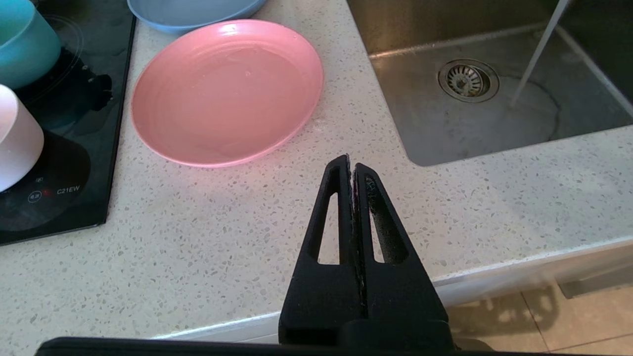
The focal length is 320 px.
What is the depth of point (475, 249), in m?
0.26
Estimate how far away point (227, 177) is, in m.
0.30
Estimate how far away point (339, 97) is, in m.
0.34
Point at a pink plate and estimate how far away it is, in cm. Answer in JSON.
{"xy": [225, 91], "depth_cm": 36.4}
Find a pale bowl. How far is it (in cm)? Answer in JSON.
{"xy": [15, 138], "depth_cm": 30.7}
